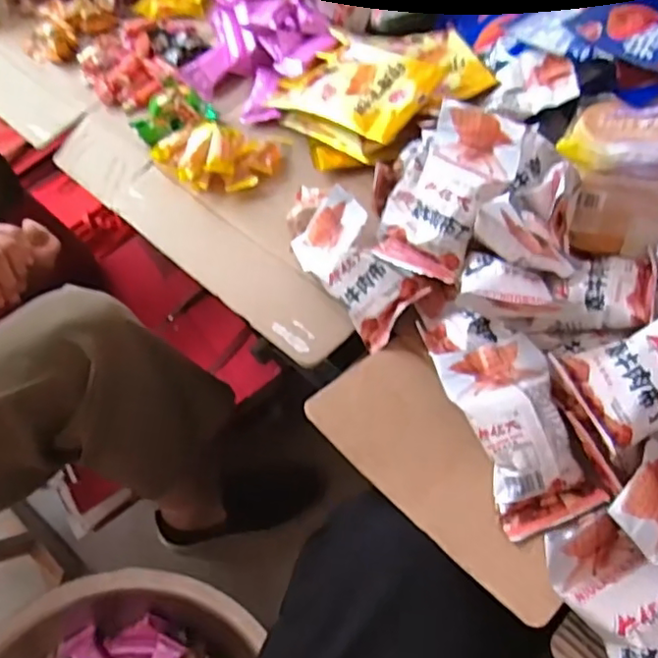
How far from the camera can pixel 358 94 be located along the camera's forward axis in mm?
612

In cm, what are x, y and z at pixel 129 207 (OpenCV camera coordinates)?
(-21.6, -13.1, 67.1)

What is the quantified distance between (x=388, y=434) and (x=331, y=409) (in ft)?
0.157

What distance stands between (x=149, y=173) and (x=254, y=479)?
44.2 centimetres

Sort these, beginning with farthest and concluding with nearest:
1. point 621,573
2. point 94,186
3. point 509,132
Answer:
point 94,186 > point 509,132 > point 621,573

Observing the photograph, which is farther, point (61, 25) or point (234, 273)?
point (61, 25)

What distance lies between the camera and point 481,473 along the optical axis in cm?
45.1

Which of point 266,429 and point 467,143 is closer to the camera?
point 467,143

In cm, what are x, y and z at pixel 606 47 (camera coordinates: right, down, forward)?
(24.8, -25.1, 55.3)

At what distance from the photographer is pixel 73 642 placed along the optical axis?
0.789 meters

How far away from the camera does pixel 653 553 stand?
376mm

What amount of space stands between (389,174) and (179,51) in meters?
0.397

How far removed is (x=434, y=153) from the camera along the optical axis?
51.4 centimetres

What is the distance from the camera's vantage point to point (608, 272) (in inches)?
18.31

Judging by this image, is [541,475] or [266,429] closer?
[541,475]

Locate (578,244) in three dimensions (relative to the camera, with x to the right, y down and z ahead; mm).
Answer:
(213, -72, 528)

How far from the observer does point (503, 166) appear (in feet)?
1.577

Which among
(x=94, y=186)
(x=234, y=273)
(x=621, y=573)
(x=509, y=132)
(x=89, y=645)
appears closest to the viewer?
(x=621, y=573)

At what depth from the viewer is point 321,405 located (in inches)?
18.90

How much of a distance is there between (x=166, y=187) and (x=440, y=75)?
12.13 inches

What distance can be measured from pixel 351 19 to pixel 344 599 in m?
0.646

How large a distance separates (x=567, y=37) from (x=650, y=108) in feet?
0.355

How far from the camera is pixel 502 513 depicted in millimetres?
424
